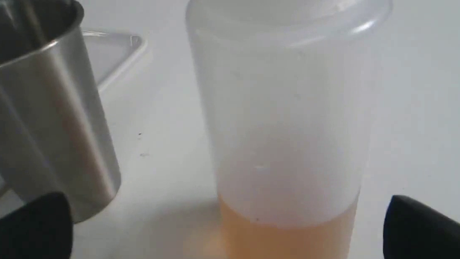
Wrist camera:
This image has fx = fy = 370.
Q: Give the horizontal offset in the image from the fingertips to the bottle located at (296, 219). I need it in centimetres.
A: 2.8 centimetres to the right
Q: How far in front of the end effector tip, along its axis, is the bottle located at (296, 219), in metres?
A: 0.034 metres
